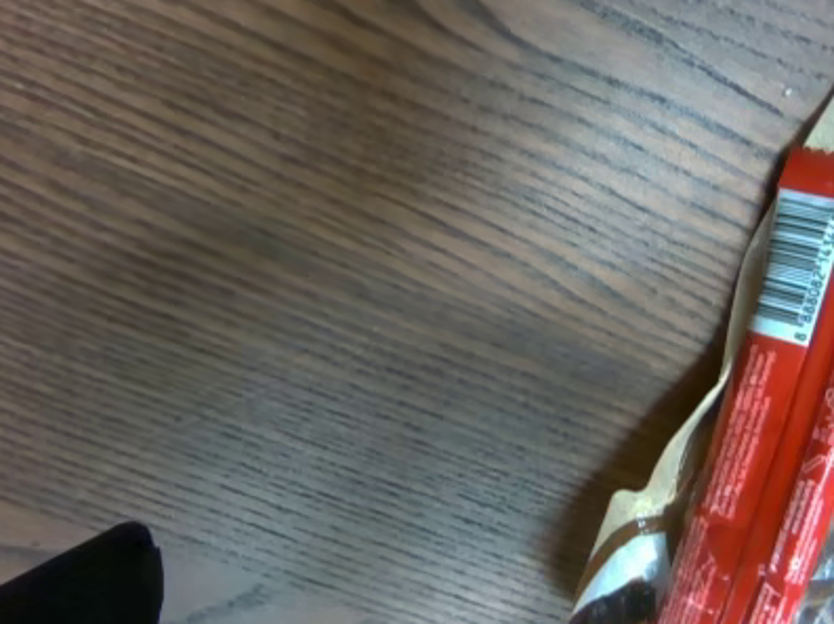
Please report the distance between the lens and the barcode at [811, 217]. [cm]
14.9 centimetres
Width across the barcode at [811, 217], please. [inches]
0.5 inches
